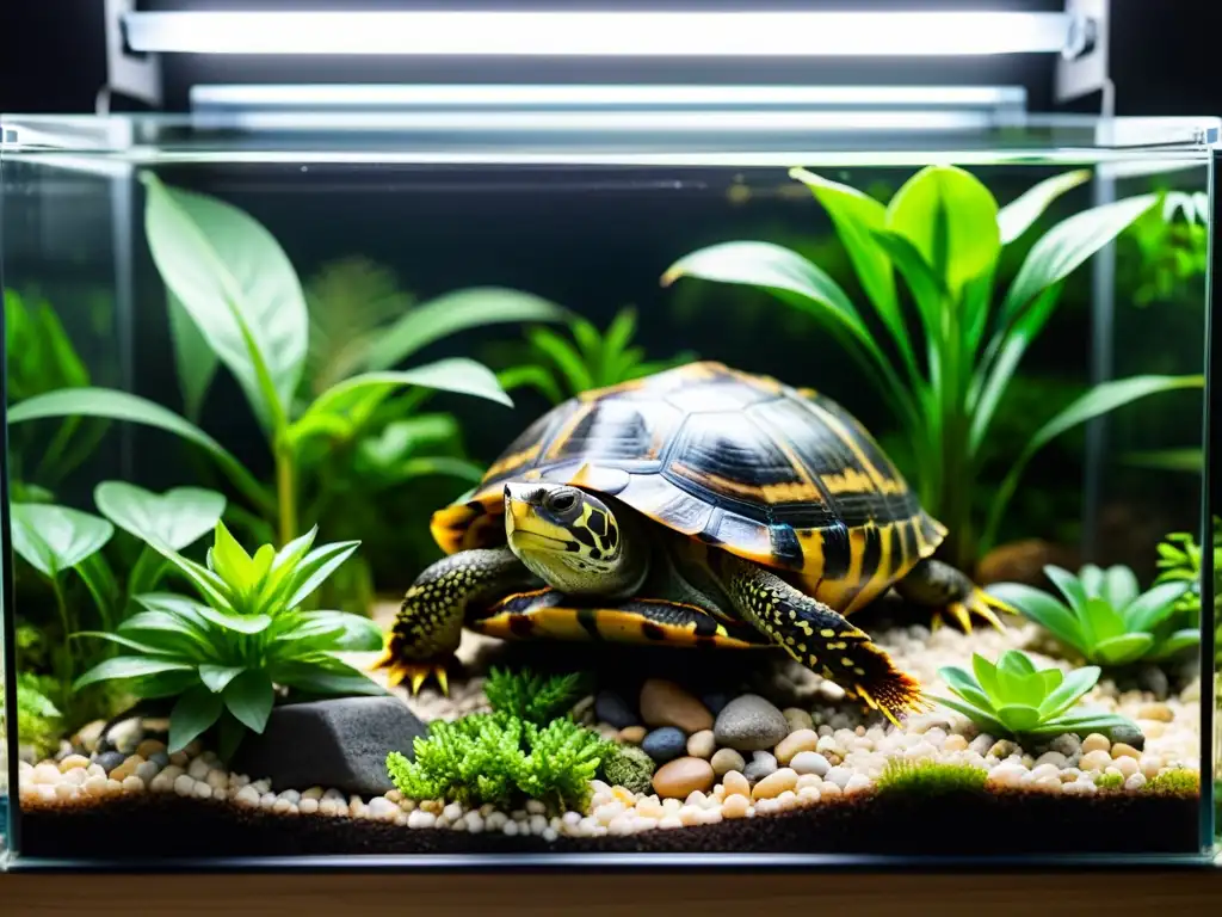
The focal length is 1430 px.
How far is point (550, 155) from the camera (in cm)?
57.1
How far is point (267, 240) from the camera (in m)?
0.641
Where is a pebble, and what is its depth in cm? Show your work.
Pixel: (672, 707)
Edges: (641, 693), (711, 724)
Size in the image = √((711 - 641)² + (724 - 693)²) = 77 px
Real size ≈ 3.0 cm
Depth = focal length × real size / size in the image = 1430 × 3.0 / 77 = 55.7 cm
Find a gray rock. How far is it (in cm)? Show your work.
Pixel: (332, 744)
Edges: (234, 758), (424, 728)
Size in the image = √((424 - 234)² + (758 - 728)²) = 192 px
Real size ≈ 7.1 cm
Depth = focal length × real size / size in the image = 1430 × 7.1 / 192 = 52.9 cm
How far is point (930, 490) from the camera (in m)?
0.699
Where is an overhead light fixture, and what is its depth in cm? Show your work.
Pixel: (613, 32)
Edges: (130, 32), (1090, 32)
Size in the image = 1090 - 130 = 960 px
Real size ≈ 44.3 cm
Depth = focal length × real size / size in the image = 1430 × 44.3 / 960 = 66.0 cm
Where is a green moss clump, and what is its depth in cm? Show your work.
Pixel: (501, 763)
Edges: (387, 763), (602, 758)
Size in the image = √((602 - 387)² + (763 - 758)²) = 215 px
Real size ≈ 7.7 cm
Depth = focal length × real size / size in the image = 1430 × 7.7 / 215 = 51.2 cm
